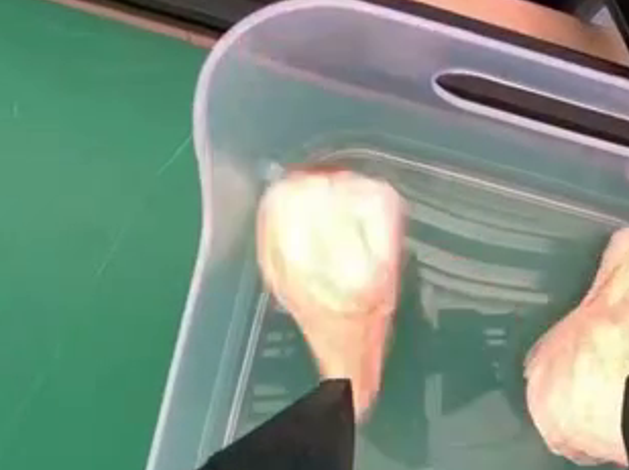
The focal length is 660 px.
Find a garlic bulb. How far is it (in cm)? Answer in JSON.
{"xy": [328, 210], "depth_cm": 15.9}
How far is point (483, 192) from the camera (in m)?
0.20
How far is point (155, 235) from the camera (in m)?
0.20
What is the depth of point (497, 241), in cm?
20.3
